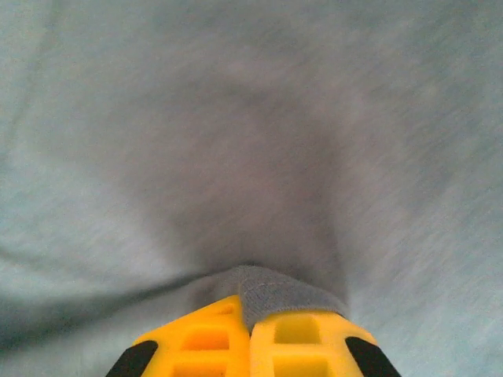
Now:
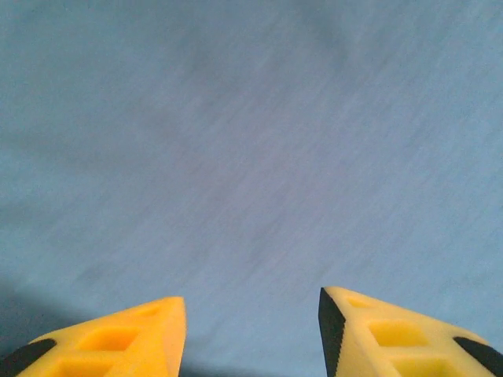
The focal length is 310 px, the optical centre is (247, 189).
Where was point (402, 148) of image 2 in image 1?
out of view
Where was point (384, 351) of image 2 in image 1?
on the gripper
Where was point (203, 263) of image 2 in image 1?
[467, 226]
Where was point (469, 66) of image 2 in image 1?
out of view
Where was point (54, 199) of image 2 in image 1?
[171, 27]
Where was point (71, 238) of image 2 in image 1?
[196, 131]
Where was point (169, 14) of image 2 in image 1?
out of view
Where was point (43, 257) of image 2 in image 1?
[140, 168]
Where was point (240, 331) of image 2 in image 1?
out of view
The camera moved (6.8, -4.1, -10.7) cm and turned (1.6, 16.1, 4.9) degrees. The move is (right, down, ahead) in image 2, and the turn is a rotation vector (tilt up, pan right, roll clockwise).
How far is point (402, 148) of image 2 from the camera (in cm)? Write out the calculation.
In image 1: out of view, so can't triangulate
Depth ≈ 20.8 cm
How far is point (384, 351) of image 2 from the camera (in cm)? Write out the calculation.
In image 1: it moves with the camera, so can't triangulate
Depth ≈ 5.8 cm
